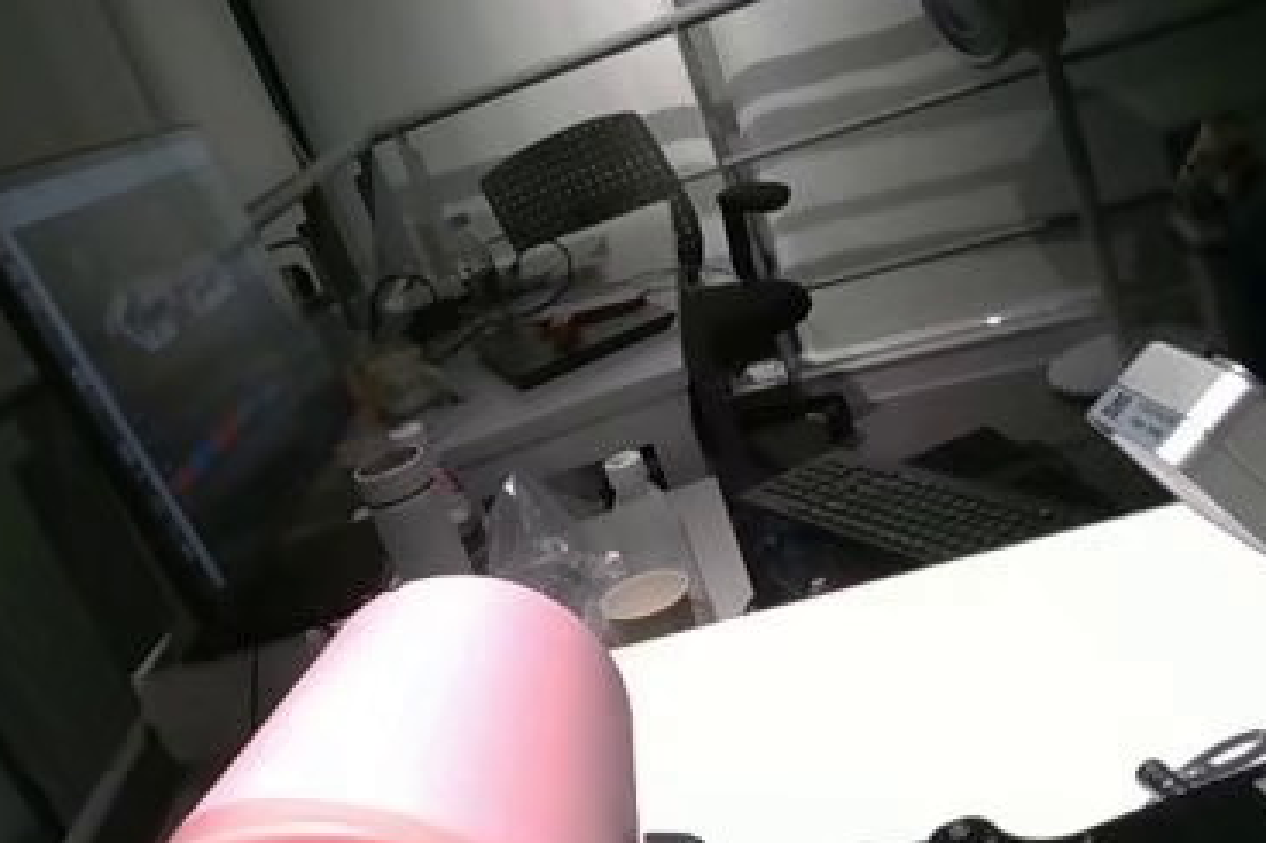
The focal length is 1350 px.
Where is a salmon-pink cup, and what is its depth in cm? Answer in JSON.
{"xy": [424, 820], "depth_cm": 13.4}
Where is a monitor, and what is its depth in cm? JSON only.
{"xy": [122, 256], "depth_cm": 113.9}
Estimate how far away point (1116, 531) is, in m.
0.730
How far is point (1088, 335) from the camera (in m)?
3.193
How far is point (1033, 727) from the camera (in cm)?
59.8
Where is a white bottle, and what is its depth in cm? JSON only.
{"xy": [648, 531], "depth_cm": 117.9}
